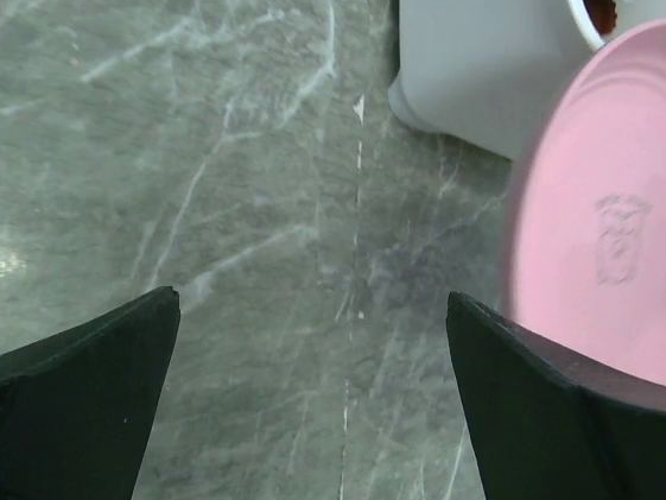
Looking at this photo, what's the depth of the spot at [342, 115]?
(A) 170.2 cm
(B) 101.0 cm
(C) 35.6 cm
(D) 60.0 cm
(C) 35.6 cm
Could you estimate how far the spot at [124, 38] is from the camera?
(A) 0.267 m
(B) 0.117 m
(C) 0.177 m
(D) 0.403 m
(A) 0.267 m
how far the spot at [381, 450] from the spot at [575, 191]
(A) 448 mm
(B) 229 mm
(B) 229 mm
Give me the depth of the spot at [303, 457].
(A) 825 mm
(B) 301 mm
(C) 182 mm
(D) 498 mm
(B) 301 mm
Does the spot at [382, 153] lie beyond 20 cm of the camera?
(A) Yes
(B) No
(A) Yes
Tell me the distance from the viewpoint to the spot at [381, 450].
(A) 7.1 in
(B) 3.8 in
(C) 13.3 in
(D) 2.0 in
(C) 13.3 in
